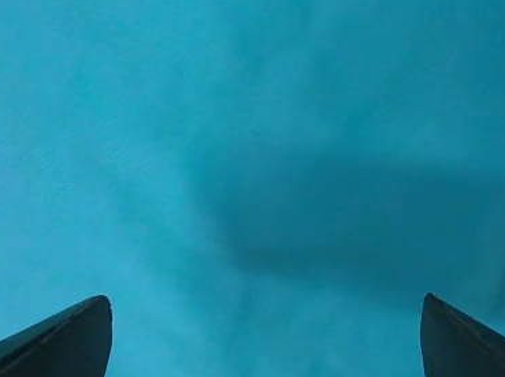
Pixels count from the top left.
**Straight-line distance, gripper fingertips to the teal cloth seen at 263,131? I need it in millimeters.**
55 mm

